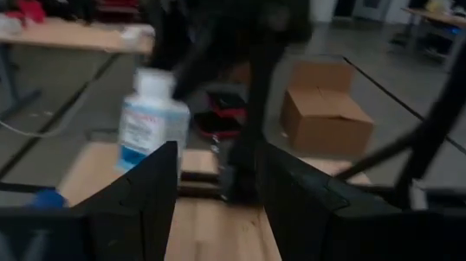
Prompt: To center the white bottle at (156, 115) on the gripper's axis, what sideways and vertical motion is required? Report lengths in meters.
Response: Left: 0.040 meters, then down: 0.021 meters.

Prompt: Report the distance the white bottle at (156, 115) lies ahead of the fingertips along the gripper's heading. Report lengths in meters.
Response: ~0.098 meters.

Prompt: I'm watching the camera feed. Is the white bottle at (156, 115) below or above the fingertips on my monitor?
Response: Above.

